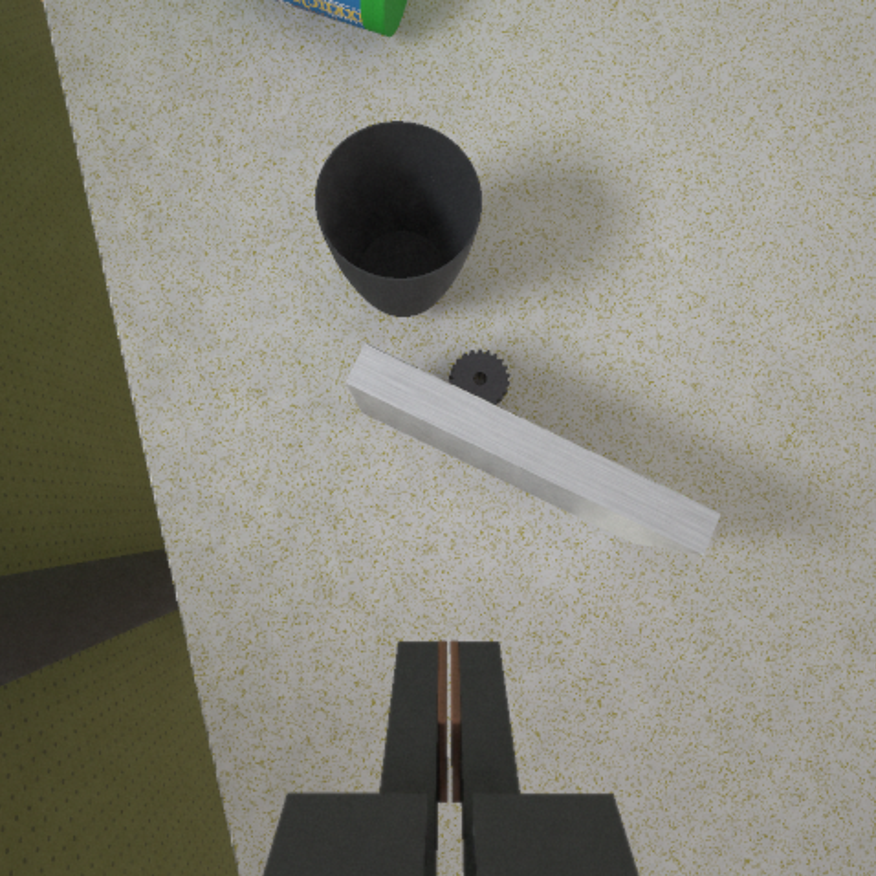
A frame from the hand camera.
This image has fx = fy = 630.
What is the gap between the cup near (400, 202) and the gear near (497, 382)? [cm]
About 3.5 cm
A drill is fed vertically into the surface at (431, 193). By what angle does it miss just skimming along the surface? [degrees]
About 8°
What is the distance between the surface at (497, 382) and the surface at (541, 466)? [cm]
About 10.0 cm
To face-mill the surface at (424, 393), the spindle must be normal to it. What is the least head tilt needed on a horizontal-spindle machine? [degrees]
About 90°
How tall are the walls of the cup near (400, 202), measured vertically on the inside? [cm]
About 9.6 cm
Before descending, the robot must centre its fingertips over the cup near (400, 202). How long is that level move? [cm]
About 18.2 cm
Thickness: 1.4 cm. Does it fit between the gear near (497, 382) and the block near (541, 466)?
No
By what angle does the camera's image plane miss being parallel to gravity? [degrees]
About 83°
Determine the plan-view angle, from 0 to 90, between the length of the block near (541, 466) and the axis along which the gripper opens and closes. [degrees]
About 26°
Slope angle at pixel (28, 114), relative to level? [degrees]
About 90°
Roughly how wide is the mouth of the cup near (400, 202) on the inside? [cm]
About 8.0 cm
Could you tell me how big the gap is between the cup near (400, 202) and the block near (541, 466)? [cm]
About 3.2 cm
